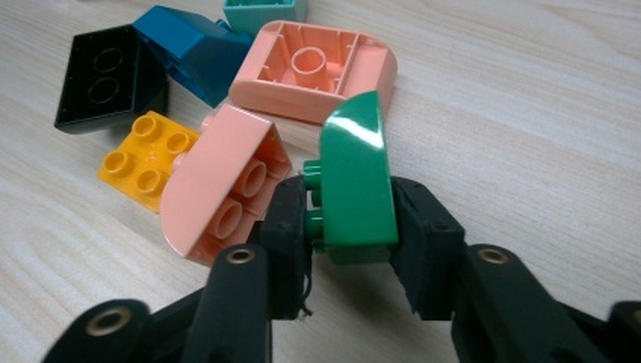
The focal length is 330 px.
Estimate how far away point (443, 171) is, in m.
0.12
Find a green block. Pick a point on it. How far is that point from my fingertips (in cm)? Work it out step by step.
Where the fingertips would meet: pixel (345, 200), depth ≈ 11.2 cm
Green block: pixel (349, 226), depth ≈ 8.1 cm
Forward = object depth − fingertip depth = 8.1 − 11.2 = -3.1 cm
Right of the fingertips ≈ -0.1 cm
Down from the fingertips ≈ 0.4 cm
Total distance = √(forward² + right² + down²) = √((-3.1)² + (-0.1)² + 0.4²) = 3.1 cm
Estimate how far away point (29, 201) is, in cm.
13.9
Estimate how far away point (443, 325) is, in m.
0.10
